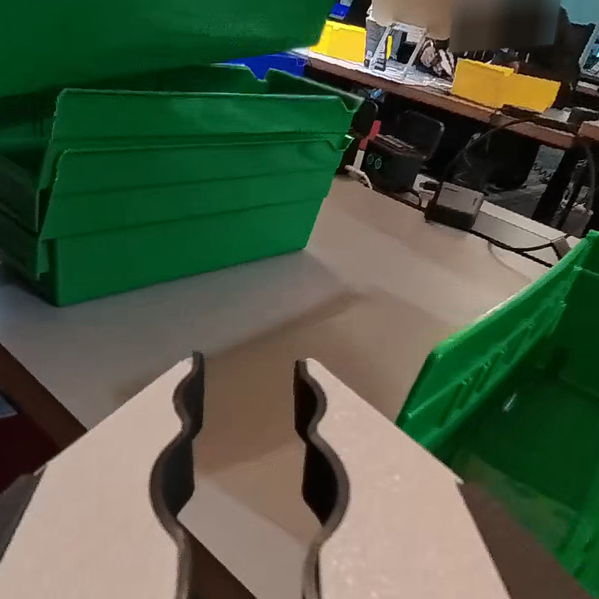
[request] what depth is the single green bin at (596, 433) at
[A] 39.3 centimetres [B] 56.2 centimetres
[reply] A
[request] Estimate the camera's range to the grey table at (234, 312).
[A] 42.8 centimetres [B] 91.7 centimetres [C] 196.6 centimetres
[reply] A
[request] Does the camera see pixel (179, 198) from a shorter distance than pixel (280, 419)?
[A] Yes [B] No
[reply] B
